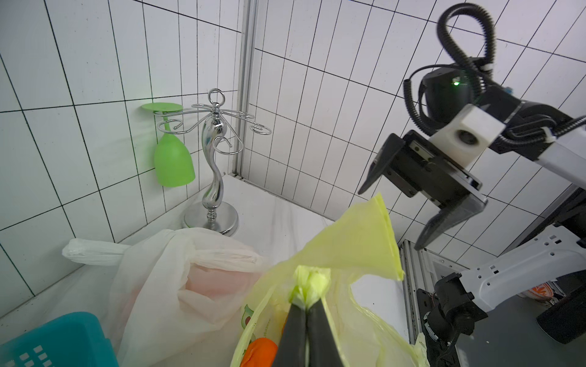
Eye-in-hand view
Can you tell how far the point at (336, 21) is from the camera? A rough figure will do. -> 56 centimetres
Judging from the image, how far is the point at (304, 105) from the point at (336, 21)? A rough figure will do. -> 22 centimetres
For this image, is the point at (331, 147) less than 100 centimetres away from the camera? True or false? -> true
